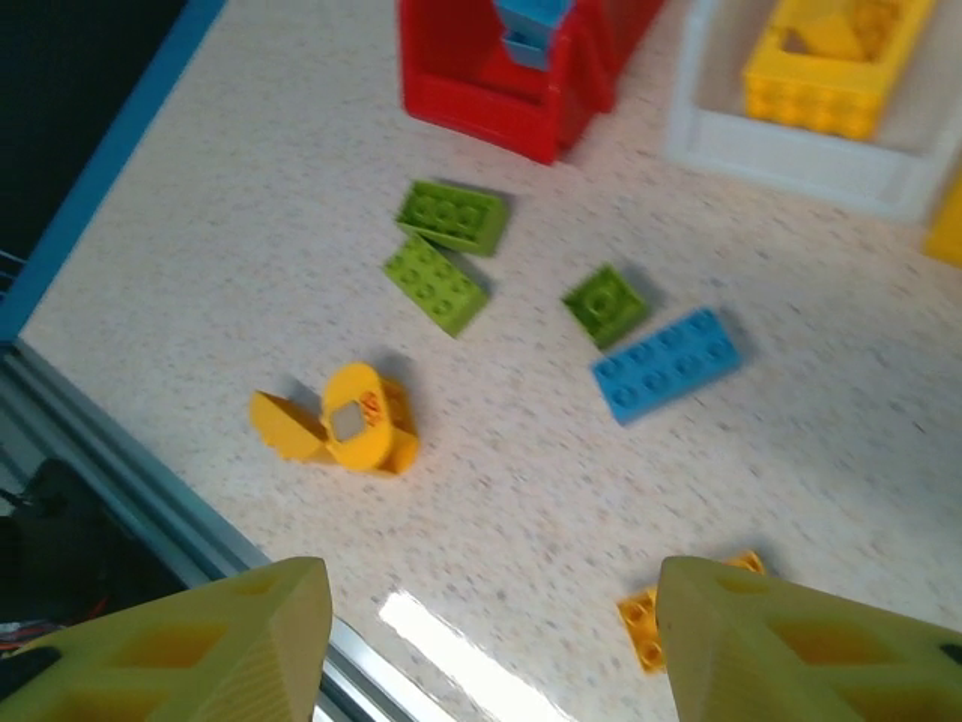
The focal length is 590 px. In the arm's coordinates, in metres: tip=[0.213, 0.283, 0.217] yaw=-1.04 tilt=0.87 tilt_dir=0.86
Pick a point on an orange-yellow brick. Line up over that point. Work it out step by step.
Orange-yellow brick: pixel (809, 86)
Going straight down, the gripper lands at: (654, 581)
Error right in the picture: about 0.100 m
Error up in the picture: about 0.220 m
Picture right, in the arm's axes = (cos(yaw), sin(yaw)) = (cos(-1.04), sin(-1.04)) = (0.506, -0.862)
Picture up, in the arm's axes = (-sin(yaw), cos(yaw)) = (0.862, 0.506)
Move = error right * picture right + error up * picture up = 0.100 * (0.506, -0.862) + 0.220 * (0.862, 0.506) = (0.240, 0.025) m
Target = tip + move = (0.213, 0.283) + (0.240, 0.025) = (0.453, 0.308) m
Length of the move = sqrt(0.240^2 + 0.025^2) = 0.241 m
Lined up to begin with (within 0.02 m)? 0.241 >= 0.02, so no
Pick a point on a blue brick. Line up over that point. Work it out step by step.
Blue brick: pixel (693, 352)
Going straight down, the gripper lands at: (654, 581)
Error right in the picture: about 0.031 m
Error up in the picture: about 0.101 m
Picture right, in the arm's axes = (cos(yaw), sin(yaw)) = (cos(-1.04), sin(-1.04)) = (0.506, -0.862)
Picture up, in the arm's axes = (-sin(yaw), cos(yaw)) = (0.862, 0.506)
Move = error right * picture right + error up * picture up = 0.031 * (0.506, -0.862) + 0.101 * (0.862, 0.506) = (0.103, 0.024) m
Target = tip + move = (0.213, 0.283) + (0.103, 0.024) = (0.316, 0.307) m
Length of the move = sqrt(0.103^2 + 0.024^2) = 0.106 m
Lined up to begin with (within 0.02 m)? 0.106 >= 0.02, so no
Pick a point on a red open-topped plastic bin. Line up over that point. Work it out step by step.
Red open-topped plastic bin: pixel (462, 83)
Going straight down, the gripper lands at: (654, 581)
Error right in the picture: about -0.075 m
Error up in the picture: about 0.278 m
Picture right, in the arm's axes = (cos(yaw), sin(yaw)) = (cos(-1.04), sin(-1.04)) = (0.506, -0.862)
Picture up, in the arm's axes = (-sin(yaw), cos(yaw)) = (0.862, 0.506)
Move = error right * picture right + error up * picture up = -0.075 * (0.506, -0.862) + 0.278 * (0.862, 0.506) = (0.202, 0.205) m
Target = tip + move = (0.213, 0.283) + (0.202, 0.205) = (0.415, 0.488) m
Length of the move = sqrt(0.202^2 + 0.205^2) = 0.288 m
Lined up to begin with (within 0.02 m)? 0.288 >= 0.02, so no
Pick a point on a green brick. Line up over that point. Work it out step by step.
Green brick: pixel (445, 294)
Going straight down, the gripper lands at: (654, 581)
Error right in the picture: about -0.097 m
Error up in the picture: about 0.157 m
Picture right, in the arm's axes = (cos(yaw), sin(yaw)) = (cos(-1.04), sin(-1.04)) = (0.506, -0.862)
Picture up, in the arm's axes = (-sin(yaw), cos(yaw)) = (0.862, 0.506)
Move = error right * picture right + error up * picture up = -0.097 * (0.506, -0.862) + 0.157 * (0.862, 0.506) = (0.086, 0.163) m
Target = tip + move = (0.213, 0.283) + (0.086, 0.163) = (0.299, 0.446) m
Length of the move = sqrt(0.086^2 + 0.163^2) = 0.184 m
Lined up to begin with (within 0.02 m)? 0.184 >= 0.02, so no
